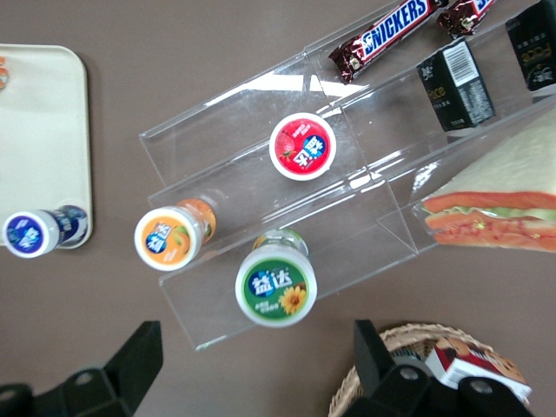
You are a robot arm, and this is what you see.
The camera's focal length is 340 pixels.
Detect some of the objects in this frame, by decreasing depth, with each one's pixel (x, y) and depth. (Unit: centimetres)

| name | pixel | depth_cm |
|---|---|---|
| white plastic tray | [45, 161] | 45.3 |
| clear plastic tray | [425, 175] | 43.2 |
| clear plastic tray | [375, 82] | 42.2 |
| clear plastic tray | [428, 38] | 41.2 |
| wicker basket | [421, 339] | 40.2 |
| blue lid candy bottle | [31, 233] | 38.0 |
| brown chocolate bar | [354, 55] | 38.0 |
| red cookie box | [451, 360] | 34.3 |
| black small box | [532, 34] | 30.1 |
| black small box | [451, 77] | 28.8 |
| wrapped sandwich | [506, 198] | 21.6 |

